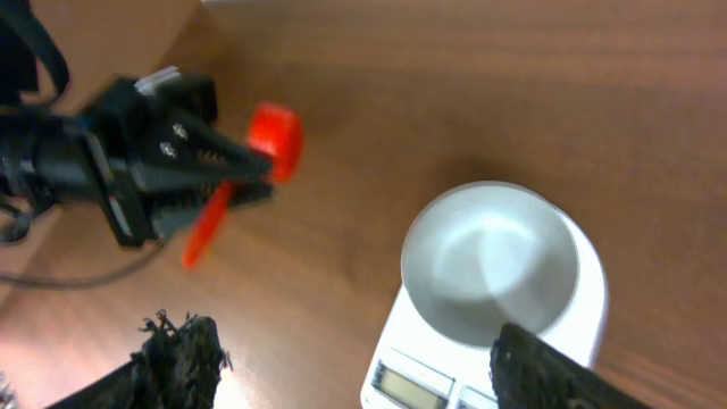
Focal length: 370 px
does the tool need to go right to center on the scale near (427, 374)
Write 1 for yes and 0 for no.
1
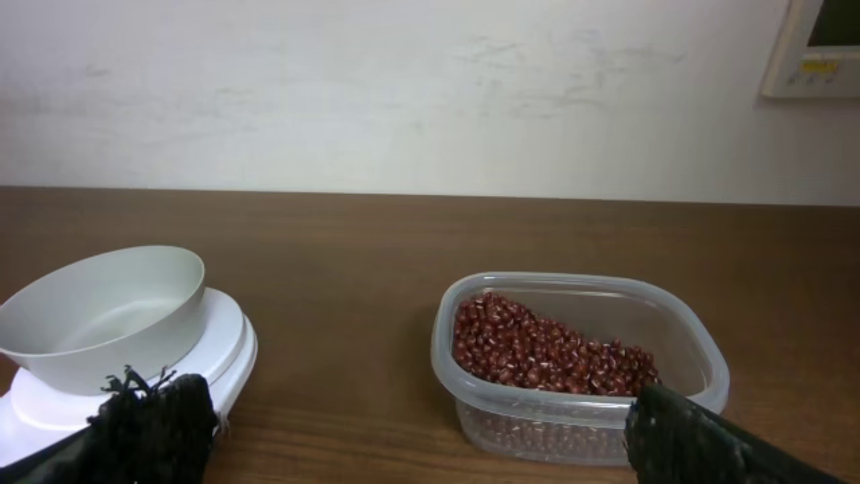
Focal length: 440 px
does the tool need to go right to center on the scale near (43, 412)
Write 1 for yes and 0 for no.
0
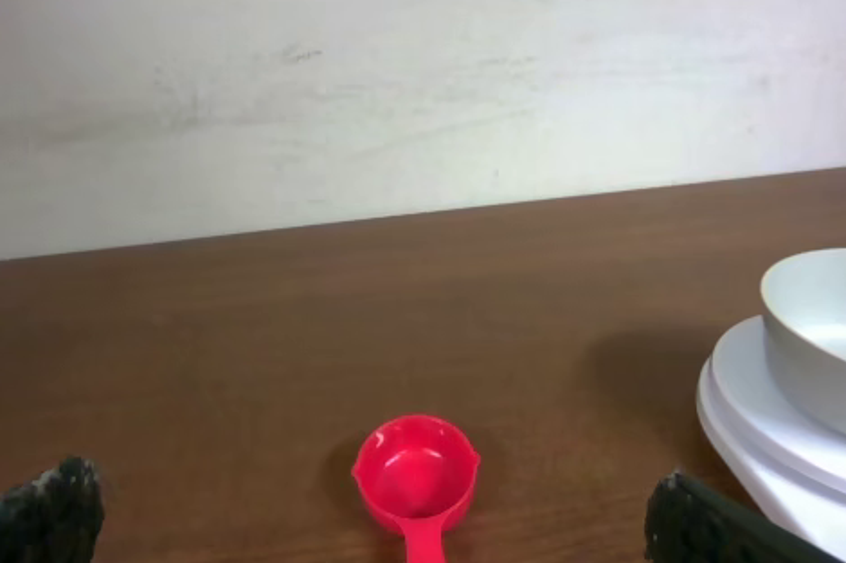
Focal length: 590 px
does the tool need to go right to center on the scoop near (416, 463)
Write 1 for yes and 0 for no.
1
